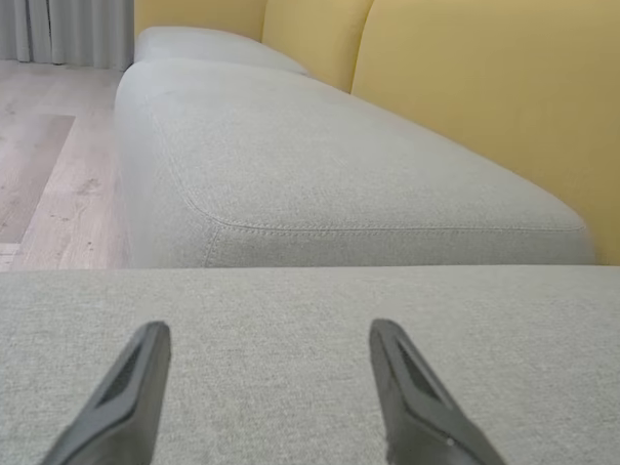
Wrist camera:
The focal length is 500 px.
### Can you tell if pixel (195, 25) is more than 1 metre away from the camera? (yes/no)
yes

### closest to cam between pixel (115, 216) and pixel (124, 414)?
I'd say pixel (124, 414).

### Distance of pixel (478, 172) from the lens?
0.7 metres.

### If you measured from the camera, would pixel (287, 36) or pixel (50, 194) be closer?
That's pixel (50, 194).

### How far does pixel (115, 216) sit from pixel (195, 25)?
~1.7 metres

### If I'm looking through this camera, how far away is pixel (619, 153)?
0.7 metres, roughly.

